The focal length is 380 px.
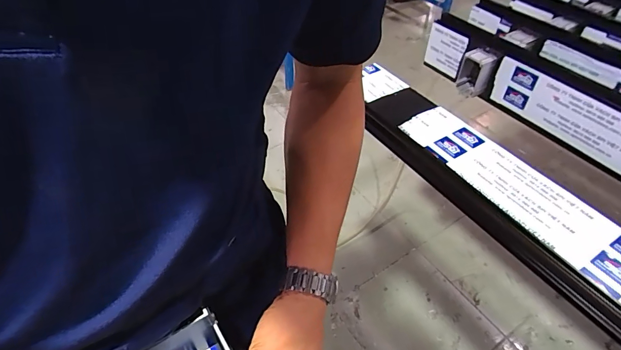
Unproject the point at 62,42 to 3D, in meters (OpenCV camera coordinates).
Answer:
(-0.105, -0.056, 0.161)

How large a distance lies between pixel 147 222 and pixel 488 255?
1.33 metres

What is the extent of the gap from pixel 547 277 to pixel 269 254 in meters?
0.33

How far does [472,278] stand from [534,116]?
84.9cm

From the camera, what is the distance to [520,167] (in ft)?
1.75

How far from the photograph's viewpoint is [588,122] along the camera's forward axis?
1.937 ft

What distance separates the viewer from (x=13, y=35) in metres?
0.15

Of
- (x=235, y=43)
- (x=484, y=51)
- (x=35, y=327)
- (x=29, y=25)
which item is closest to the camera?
(x=29, y=25)

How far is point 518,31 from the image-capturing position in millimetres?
754

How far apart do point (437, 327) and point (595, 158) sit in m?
0.79

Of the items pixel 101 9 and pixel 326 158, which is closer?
pixel 101 9

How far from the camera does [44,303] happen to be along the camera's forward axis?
234 mm

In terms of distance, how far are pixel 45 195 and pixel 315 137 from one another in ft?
0.79

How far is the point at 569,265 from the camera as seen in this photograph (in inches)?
16.82

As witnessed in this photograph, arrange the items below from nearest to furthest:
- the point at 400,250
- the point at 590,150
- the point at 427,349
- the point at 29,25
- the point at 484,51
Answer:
the point at 29,25 → the point at 590,150 → the point at 484,51 → the point at 427,349 → the point at 400,250

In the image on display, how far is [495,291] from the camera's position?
1.28 m

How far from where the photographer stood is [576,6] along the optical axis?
0.85 m

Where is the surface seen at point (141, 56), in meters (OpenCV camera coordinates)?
(-0.081, -0.057, 0.180)

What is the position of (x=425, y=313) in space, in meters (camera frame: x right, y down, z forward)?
(0.375, 0.449, 1.228)

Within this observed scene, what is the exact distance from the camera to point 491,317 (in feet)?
4.04

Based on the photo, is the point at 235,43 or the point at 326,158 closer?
the point at 235,43

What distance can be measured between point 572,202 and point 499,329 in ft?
2.87

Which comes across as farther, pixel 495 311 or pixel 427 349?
pixel 495 311
